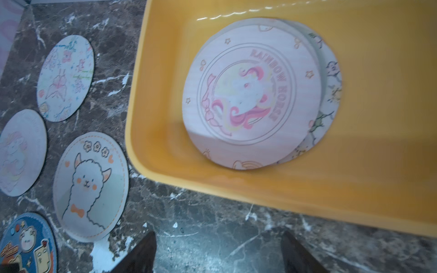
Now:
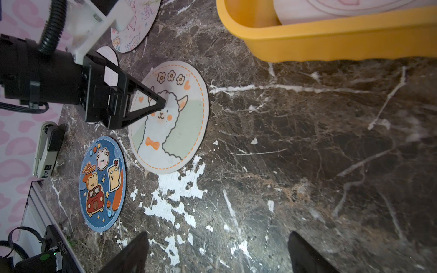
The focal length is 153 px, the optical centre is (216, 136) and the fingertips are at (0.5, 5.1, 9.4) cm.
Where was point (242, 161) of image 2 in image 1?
[167, 242]
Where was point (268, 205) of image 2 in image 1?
out of view
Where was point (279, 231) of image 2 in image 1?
out of view
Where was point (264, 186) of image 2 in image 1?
[183, 265]
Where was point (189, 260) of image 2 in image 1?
out of view
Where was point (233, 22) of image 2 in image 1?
[139, 163]
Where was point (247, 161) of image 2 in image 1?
[170, 243]
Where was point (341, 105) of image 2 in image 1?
[230, 200]
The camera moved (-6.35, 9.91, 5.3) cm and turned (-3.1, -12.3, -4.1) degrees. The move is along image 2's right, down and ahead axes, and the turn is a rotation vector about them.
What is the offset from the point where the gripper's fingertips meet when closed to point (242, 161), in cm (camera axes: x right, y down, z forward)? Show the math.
In image 1: (167, 242)
Lens distortion: small, but non-square pixels can throw off triangulation
Depth by eye ~ 18.7 cm
Right of the camera ~ 3.2 cm
Down from the camera ~ 2.8 cm
Offset = (right, down, depth) - fingertips = (3.2, 2.8, 18.7) - (0.5, 5.1, 9.4) = (2.7, -2.3, 9.3) cm
Would the fingertips close on that exact spot? no
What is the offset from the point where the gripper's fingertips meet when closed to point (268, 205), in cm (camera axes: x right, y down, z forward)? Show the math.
In image 1: out of view, so can't triangulate
Depth by eye ~ 16.9 cm
Right of the camera ~ 5.7 cm
Down from the camera ~ 7.1 cm
Offset = (right, down, depth) - fingertips = (5.7, 7.1, 16.9) - (0.5, 5.1, 9.4) = (5.2, 2.0, 7.5) cm
Would the fingertips close on that exact spot? no
